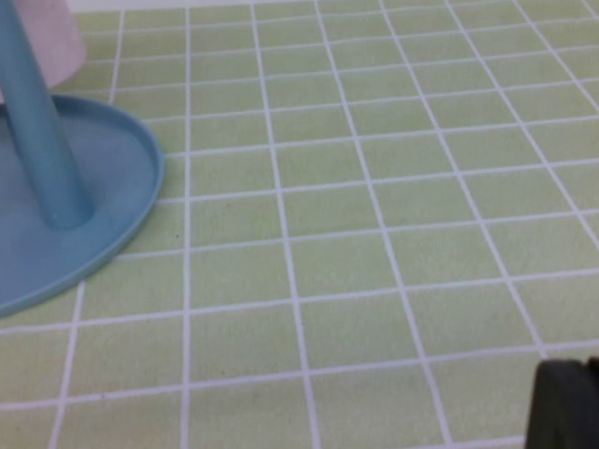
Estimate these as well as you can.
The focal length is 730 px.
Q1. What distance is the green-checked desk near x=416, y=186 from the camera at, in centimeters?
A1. 40.6

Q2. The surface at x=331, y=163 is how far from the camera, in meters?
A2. 0.422

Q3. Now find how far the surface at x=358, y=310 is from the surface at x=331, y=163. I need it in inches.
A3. 4.4

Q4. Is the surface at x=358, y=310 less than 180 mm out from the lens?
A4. no

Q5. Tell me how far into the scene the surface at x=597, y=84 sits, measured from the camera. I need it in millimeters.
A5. 482

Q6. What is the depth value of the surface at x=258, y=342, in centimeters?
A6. 32.6

